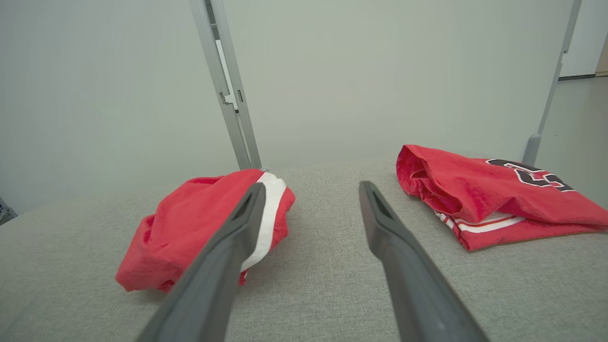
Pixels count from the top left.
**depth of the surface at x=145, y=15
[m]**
about 0.610 m

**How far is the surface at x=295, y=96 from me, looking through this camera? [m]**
about 0.708 m

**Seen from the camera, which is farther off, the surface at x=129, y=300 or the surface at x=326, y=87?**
the surface at x=326, y=87

